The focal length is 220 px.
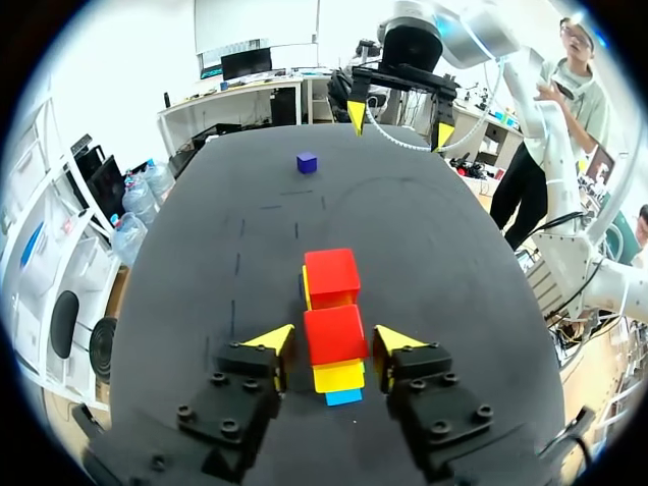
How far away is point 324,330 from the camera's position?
0.102 m

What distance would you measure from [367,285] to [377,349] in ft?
0.513

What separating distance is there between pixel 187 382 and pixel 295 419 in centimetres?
12.8

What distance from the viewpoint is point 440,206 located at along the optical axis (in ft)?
1.171

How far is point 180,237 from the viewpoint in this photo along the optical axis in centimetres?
30.6

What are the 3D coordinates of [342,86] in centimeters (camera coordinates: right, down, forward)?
(9.3, -87.1, 95.5)

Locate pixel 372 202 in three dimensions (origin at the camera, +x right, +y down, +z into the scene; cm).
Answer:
(8.2, -7.0, 35.7)

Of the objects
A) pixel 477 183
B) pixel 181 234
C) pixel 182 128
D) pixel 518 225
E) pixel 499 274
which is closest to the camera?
pixel 499 274

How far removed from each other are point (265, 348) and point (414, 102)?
266.8cm

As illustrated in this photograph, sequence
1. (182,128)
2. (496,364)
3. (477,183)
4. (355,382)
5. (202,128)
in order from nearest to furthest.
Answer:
(355,382) < (496,364) < (477,183) < (182,128) < (202,128)

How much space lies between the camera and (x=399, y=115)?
2185 millimetres

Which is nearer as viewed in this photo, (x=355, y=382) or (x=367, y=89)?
(x=355, y=382)

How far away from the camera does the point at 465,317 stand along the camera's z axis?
22.0cm

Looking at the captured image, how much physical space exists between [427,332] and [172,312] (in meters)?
0.322

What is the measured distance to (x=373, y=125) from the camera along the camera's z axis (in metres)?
0.612

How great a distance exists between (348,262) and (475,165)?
2125mm

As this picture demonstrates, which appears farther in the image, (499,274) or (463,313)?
(499,274)

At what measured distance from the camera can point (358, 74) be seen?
0.669 feet

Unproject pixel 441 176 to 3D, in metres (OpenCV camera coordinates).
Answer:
(0.271, -0.156, 0.428)

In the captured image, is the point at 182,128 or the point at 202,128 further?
the point at 202,128

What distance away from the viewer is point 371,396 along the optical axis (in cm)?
17.1

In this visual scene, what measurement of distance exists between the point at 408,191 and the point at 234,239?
0.319 metres

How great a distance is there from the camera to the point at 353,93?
205 millimetres
